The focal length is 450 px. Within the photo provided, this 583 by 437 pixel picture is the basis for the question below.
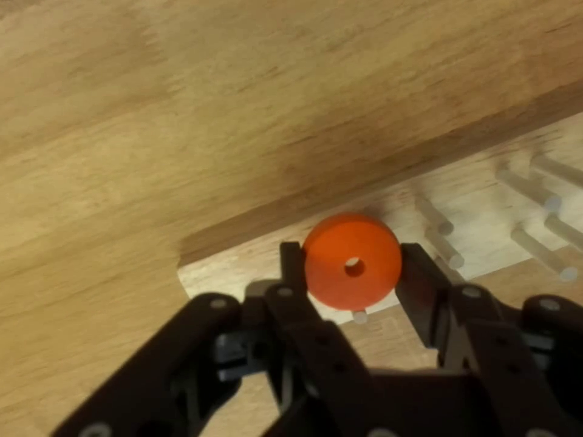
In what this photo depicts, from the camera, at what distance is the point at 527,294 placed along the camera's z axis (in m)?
0.22

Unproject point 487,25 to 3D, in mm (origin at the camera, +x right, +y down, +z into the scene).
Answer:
(75, -74, 176)

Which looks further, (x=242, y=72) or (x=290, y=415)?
(x=242, y=72)

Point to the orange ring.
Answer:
[331, 286]

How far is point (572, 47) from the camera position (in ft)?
0.59

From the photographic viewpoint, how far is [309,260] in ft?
0.53

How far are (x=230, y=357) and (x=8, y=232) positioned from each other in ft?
0.46

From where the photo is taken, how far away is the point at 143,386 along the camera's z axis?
0.283 feet

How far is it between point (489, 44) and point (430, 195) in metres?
0.06

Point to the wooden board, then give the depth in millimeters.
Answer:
(219, 269), 194 millimeters

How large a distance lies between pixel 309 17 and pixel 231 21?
3.0cm

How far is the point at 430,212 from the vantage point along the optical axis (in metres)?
0.18

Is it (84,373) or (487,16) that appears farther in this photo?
(84,373)

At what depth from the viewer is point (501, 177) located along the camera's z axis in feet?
0.61

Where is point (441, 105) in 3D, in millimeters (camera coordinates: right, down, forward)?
(61, -46, 185)

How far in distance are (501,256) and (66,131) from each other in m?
0.19

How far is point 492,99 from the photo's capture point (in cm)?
18.5

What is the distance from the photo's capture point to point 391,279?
16.3 cm

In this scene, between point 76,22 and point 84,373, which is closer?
point 76,22
